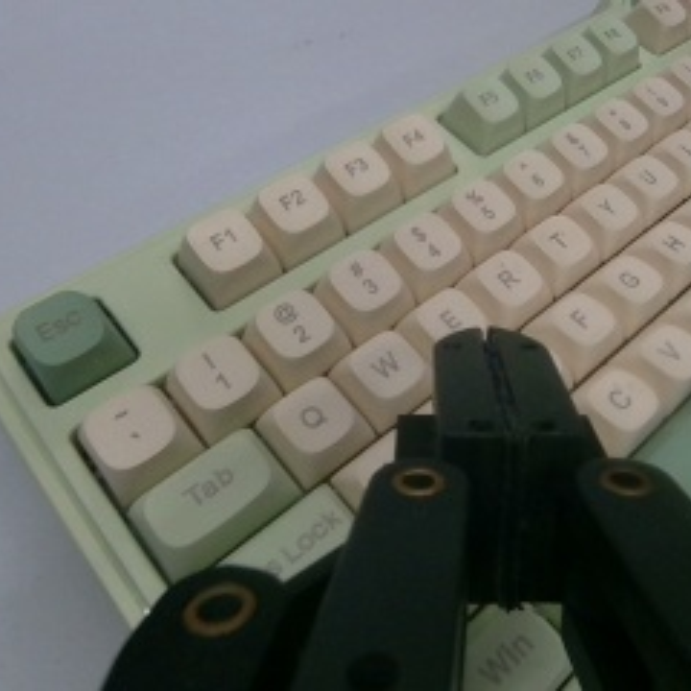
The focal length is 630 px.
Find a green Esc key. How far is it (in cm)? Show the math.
Pixel: (73, 344)
Endpoints: (45, 300), (94, 382)
Size in pixels = sqrt((94 - 45)^2 + (382 - 300)^2) = 96 px
True size: about 1.9 cm
Depth = focal length * true size / size in pixels = 630 * 1.9 / 96 = 12.5 cm
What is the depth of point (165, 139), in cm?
21.5
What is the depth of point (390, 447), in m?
0.125
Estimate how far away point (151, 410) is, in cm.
11.9
